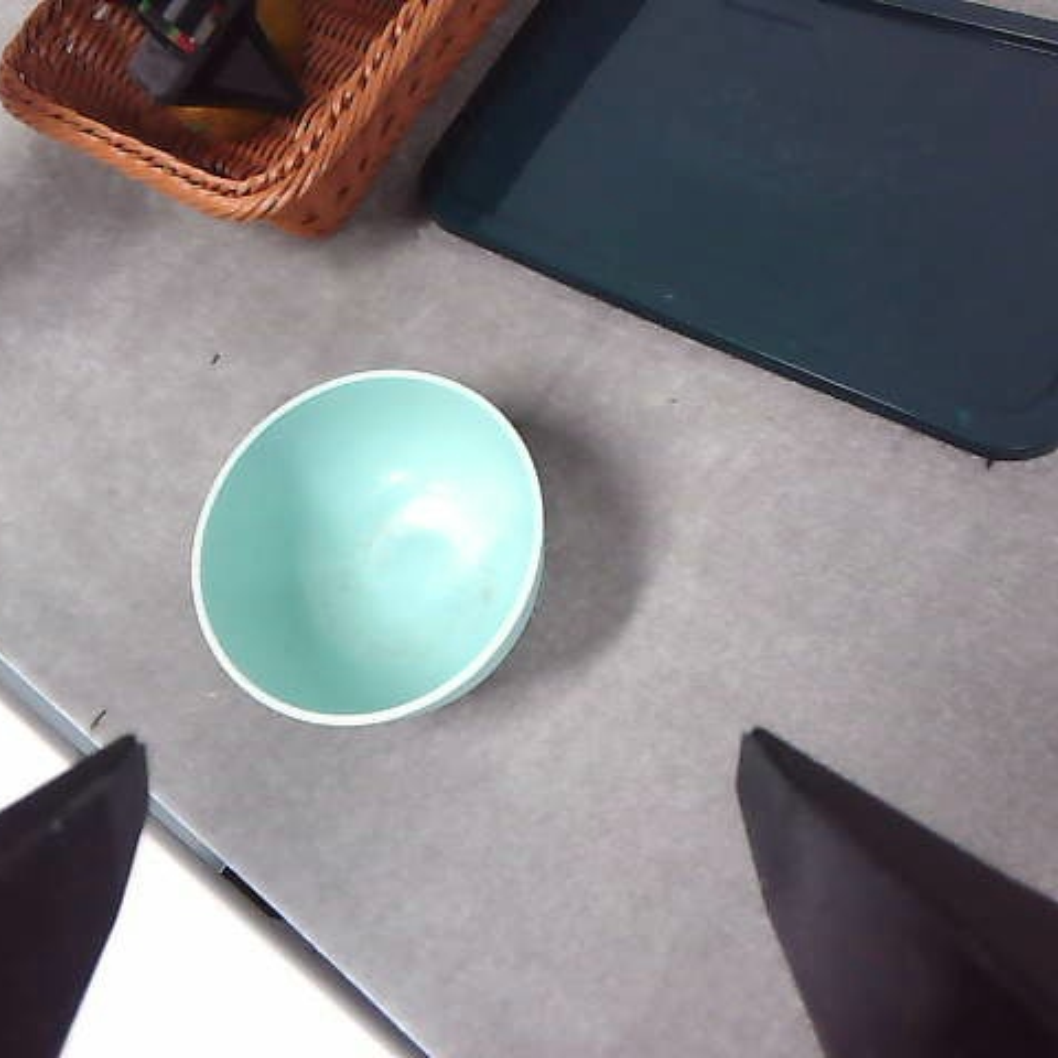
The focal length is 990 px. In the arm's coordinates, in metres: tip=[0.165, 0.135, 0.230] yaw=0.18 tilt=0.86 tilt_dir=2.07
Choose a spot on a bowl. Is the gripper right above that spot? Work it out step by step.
Bowl: pixel (371, 541)
Spot straight below the gripper: (674, 901)
Error right in the image ≈ -0.101 m
Error up in the image ≈ 0.127 m
Image right, in the arm's axes = (cos(yaw), sin(yaw)) = (cos(0.18), sin(0.18)) = (0.984, 0.179)
Image up, in the arm's axes = (-sin(yaw), cos(yaw)) = (-0.179, 0.984)
Move = error right × image right + error up × image up = -0.101 × (0.984, 0.179) + 0.127 × (-0.179, 0.984) = (-0.122, 0.107) m
Goal = tip + move = (0.165, 0.135) + (-0.122, 0.107) = (0.043, 0.242) m
Length of the move = √((-0.122)² + 0.107²) = 0.162 m
Lined up (within 0.02 m)? 0.162 ≥ 0.02, so no
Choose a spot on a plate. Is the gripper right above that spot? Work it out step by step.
Plate: pixel (801, 199)
Spot straight below the gripper: (674, 901)
Error right in the image ≈ 0.068 m
Error up in the image ≈ 0.244 m
Image right, in the arm's axes = (cos(yaw), sin(yaw)) = (cos(0.18), sin(0.18)) = (0.984, 0.179)
Image up, in the arm's axes = (-sin(yaw), cos(yaw)) = (-0.179, 0.984)
Move = error right × image right + error up × image up = 0.068 × (0.984, 0.179) + 0.244 × (-0.179, 0.984) = (0.023, 0.252) m
Goal = tip + move = (0.165, 0.135) + (0.023, 0.252) = (0.188, 0.387) m
Length of the move = √(0.023² + 0.252²) = 0.253 m
Lined up (within 0.02 m)? 0.253 ≥ 0.02, so no
